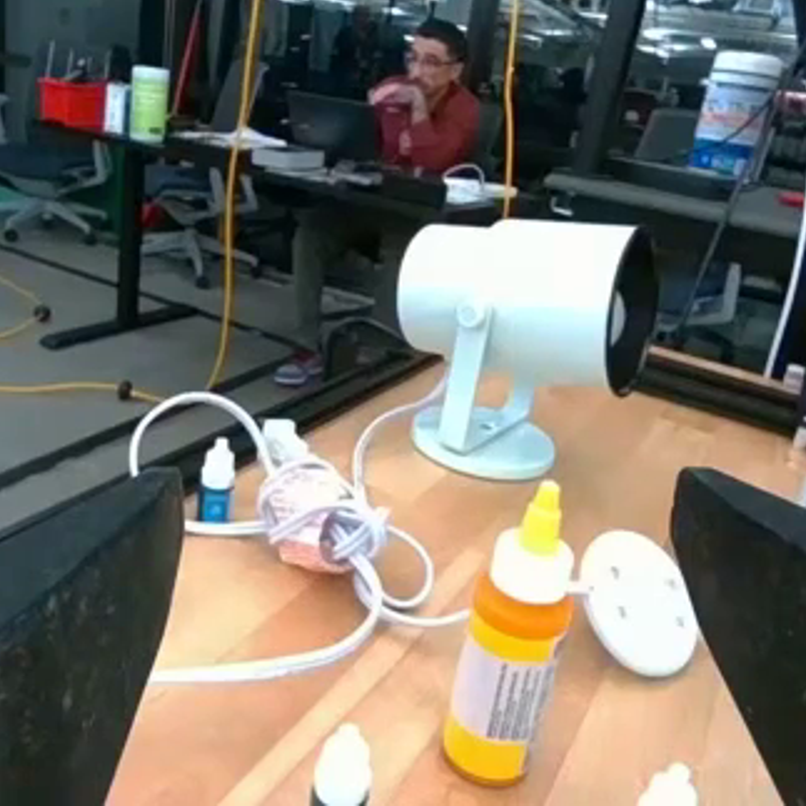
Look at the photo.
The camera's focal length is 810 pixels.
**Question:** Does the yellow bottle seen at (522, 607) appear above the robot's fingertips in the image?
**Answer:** No.

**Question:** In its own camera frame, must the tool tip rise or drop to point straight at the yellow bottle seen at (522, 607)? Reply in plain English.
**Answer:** As shown by the wrist cam, the gripper reaches the yellow bottle seen at (522, 607) in aim by moving down.

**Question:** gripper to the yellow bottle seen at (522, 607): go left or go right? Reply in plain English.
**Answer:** For alignment with the yellow bottle seen at (522, 607), the direction of travel is right.

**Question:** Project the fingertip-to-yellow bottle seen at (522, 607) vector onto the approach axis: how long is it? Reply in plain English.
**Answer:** The forward offset of the yellow bottle seen at (522, 607) from the gripper's fingertips along the tool axis is 0.139 meters.

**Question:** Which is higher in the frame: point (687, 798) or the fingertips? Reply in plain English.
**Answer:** The fingertips are higher in the frame.

